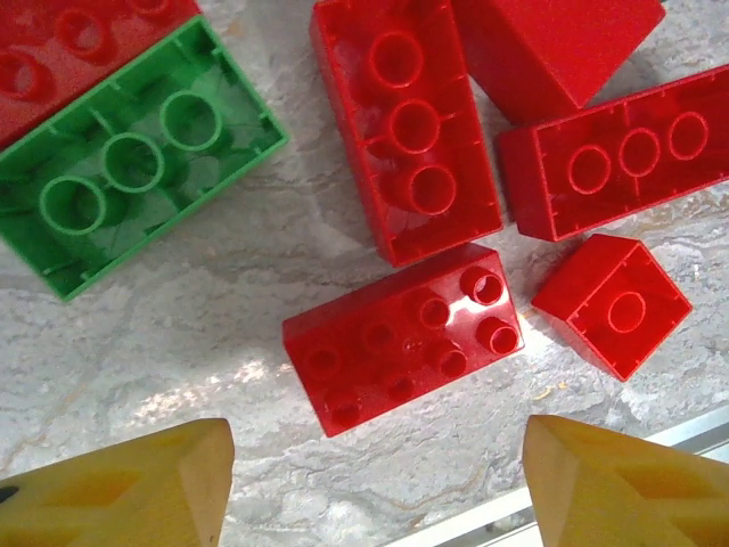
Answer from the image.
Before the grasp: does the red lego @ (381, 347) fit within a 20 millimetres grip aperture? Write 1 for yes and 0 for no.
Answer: 0
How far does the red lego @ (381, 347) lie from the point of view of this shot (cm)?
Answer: Looks like 12.0 centimetres.
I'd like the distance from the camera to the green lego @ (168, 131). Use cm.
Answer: Somewhere near 9.9 centimetres.
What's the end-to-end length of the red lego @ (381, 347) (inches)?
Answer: It comes to about 2.4 inches.
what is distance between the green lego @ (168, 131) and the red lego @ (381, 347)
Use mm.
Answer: I'd say 73 millimetres.
